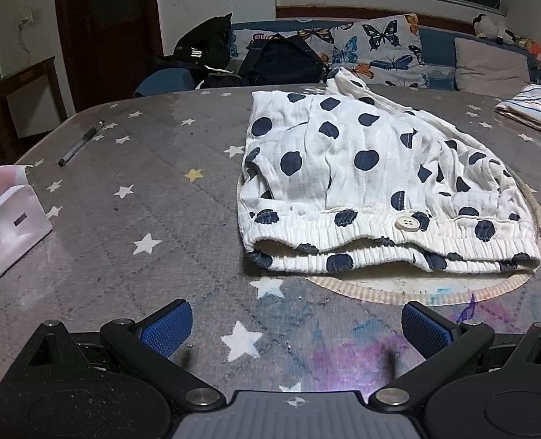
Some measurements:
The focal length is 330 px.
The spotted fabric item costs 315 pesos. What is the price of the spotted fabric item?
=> 315 pesos
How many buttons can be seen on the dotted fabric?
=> There is one button visible on the dotted fabric.
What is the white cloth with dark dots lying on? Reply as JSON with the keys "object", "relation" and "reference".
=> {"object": "white cloth with dark dots", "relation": "on", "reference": "grey table with a star print"}
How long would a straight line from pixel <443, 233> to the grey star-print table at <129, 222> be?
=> 10.2 in
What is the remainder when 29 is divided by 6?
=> The remainder is 5.
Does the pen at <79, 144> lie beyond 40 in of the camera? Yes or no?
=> no
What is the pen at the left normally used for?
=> It is normally used for writing or drawing.
